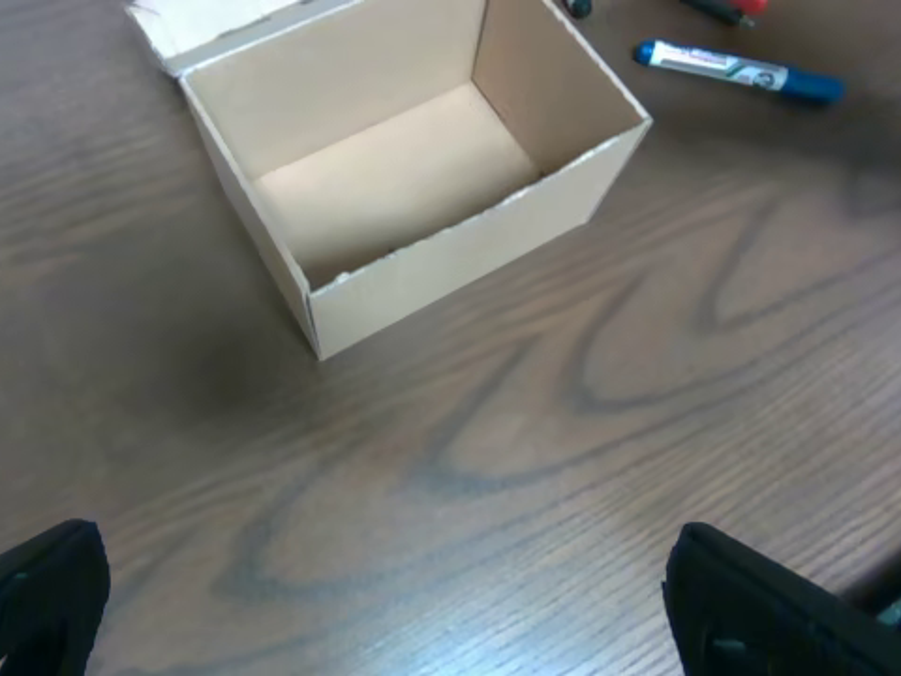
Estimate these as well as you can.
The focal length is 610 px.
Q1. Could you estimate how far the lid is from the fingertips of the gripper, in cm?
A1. 41.6 cm

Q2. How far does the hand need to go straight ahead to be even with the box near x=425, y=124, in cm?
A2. 35.8 cm

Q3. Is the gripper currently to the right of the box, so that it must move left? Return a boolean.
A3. false

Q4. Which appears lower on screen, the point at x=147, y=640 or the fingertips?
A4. the point at x=147, y=640

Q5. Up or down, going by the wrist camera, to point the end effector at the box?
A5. up

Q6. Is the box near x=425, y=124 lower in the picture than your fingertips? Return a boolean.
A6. false

